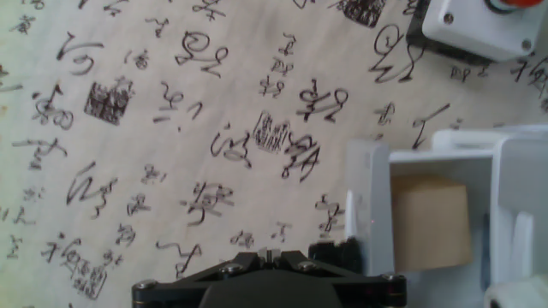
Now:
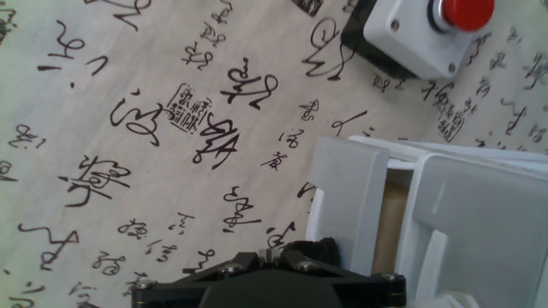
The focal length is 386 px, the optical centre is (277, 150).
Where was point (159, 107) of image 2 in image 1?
[247, 135]
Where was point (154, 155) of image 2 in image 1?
[249, 175]
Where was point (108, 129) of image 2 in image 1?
[210, 159]
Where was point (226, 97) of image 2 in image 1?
[302, 116]
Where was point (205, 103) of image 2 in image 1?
[285, 125]
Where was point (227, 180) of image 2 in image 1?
[315, 189]
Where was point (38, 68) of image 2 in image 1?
[153, 120]
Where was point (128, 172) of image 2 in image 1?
[230, 192]
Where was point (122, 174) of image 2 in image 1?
[226, 195]
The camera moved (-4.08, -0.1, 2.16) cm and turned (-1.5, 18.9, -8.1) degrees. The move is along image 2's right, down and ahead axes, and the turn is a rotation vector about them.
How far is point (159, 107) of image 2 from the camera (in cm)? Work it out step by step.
Same point in image 1: (247, 135)
Lens distortion: small
With the camera's turn undone = (247, 135) rotated by (1.5, -18.9, 8.1) degrees = (114, 109)
Parallax in x = 114 - 159 = -45 px
Pixels from centre = 114 - 277 = -163 px
Depth = (focal length * move right - pixels from centre * move ahead) / parallax = (386 * (-4.08) - (-163) * 2.16) / (-45) = (-1574.88 - (-352.08)) / (-45) = -1222.8 / (-45) = 27.2 cm
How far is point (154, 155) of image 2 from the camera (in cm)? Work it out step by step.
Same point in image 1: (249, 175)
Lens distortion: small
With the camera's turn undone = (249, 175) rotated by (1.5, -18.9, 8.1) degrees = (110, 152)
Parallax in x = 110 - 154 = -44 px
Pixels from centre = 110 - 277 = -167 px
Depth = (focal length * move right - pixels from centre * move ahead) / parallax = (386 * (-4.08) - (-167) * 2.16) / (-44) = (-1574.88 - (-360.72)) / (-44) = -1214.16 / (-44) = 27.6 cm
